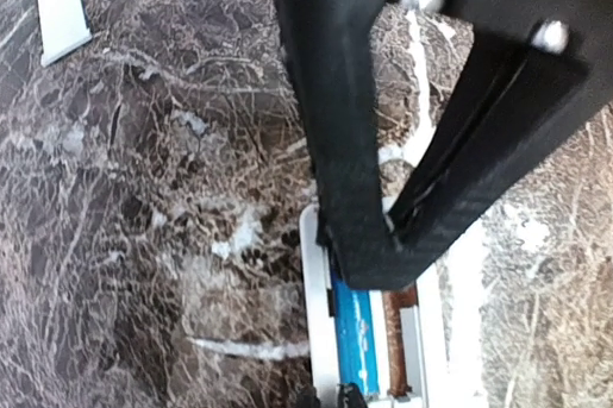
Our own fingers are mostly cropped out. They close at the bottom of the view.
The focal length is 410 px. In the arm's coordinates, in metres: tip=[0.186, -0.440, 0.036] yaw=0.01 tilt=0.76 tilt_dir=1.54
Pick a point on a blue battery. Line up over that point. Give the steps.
Blue battery: pixel (352, 317)
Spot straight below the gripper: (328, 387)
Offset right in the image ≈ 0.006 m
Offset up in the image ≈ 0.022 m
Image right, in the arm's axes = (cos(yaw), sin(yaw)) = (cos(0.01), sin(0.01)) = (1.000, 0.010)
Image up, in the arm's axes = (-sin(yaw), cos(yaw)) = (-0.010, 1.000)
Move = offset right × image right + offset up × image up = 0.006 × (1.000, 0.010) + 0.022 × (-0.010, 1.000) = (0.006, 0.022) m
Target = tip + move = (0.186, -0.440) + (0.006, 0.022) = (0.192, -0.418) m
Distance to move = √(0.006² + 0.022²) = 0.023 m
Lined up already (within 0.02 m)? 0.023 ≥ 0.02, so no
